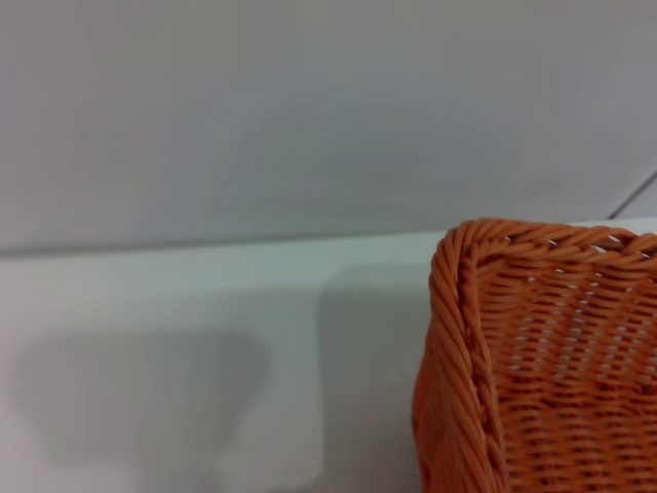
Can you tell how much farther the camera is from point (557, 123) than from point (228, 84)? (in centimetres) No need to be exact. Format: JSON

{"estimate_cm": 7}

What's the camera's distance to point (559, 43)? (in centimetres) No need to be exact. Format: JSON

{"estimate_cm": 25}

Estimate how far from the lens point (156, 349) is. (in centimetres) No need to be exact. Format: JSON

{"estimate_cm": 29}

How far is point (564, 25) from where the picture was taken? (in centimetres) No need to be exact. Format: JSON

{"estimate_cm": 24}

